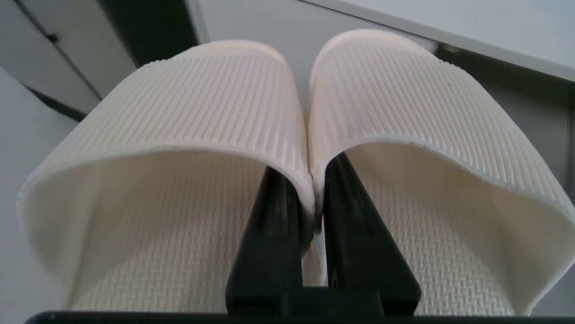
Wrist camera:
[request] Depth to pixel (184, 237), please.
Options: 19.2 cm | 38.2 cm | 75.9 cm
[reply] 19.2 cm
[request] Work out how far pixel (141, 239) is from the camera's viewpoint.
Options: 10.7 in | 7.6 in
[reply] 7.6 in
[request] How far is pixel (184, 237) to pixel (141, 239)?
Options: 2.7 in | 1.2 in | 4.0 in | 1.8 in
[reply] 1.2 in
